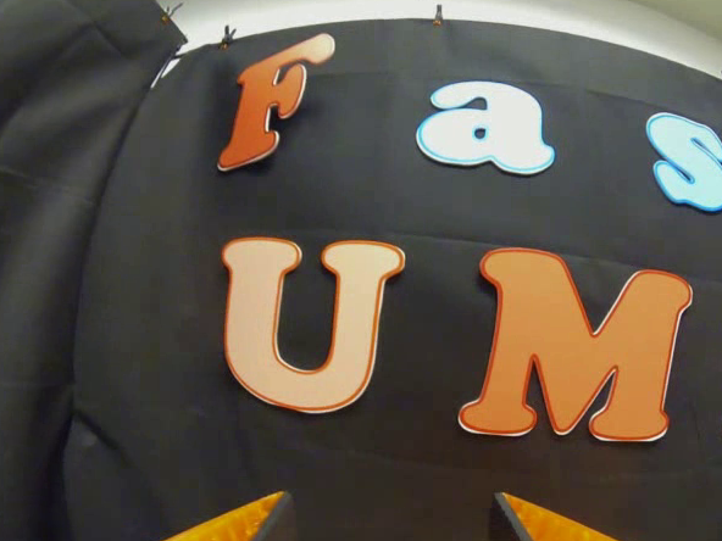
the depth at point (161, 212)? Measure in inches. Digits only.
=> 28
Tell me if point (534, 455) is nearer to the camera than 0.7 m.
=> yes
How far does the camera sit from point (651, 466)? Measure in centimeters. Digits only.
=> 44
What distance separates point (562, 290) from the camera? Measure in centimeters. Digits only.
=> 54
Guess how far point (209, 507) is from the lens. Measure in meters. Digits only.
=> 0.58
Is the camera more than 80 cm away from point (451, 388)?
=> no
